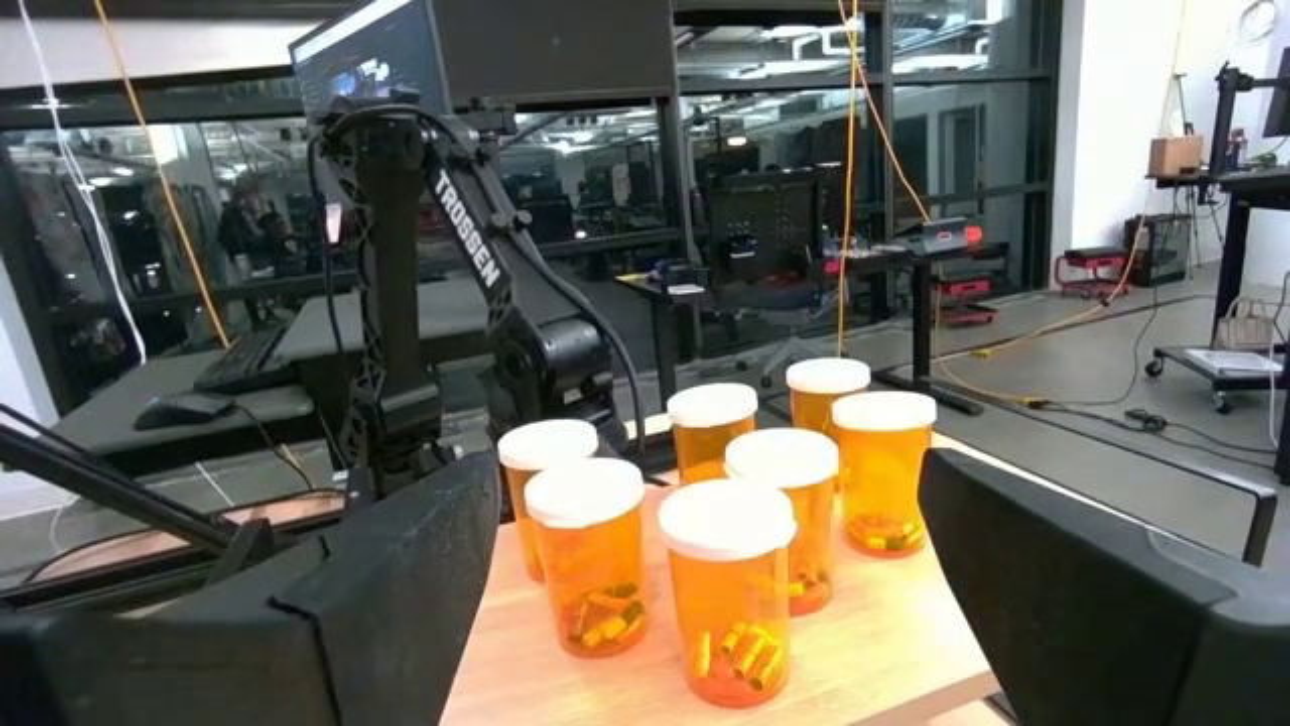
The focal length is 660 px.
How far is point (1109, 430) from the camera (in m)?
2.735
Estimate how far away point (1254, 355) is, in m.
3.079
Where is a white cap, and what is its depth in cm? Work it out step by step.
Location: (728, 523)
Edge pixels: (660, 521), (793, 521)
Span in the image = 793 - 660 = 133 px
Physical span: about 4.5 cm
Depth = focal length * physical span / span in the image = 660 * 4.5 / 133 = 22.3 cm
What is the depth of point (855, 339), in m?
4.137
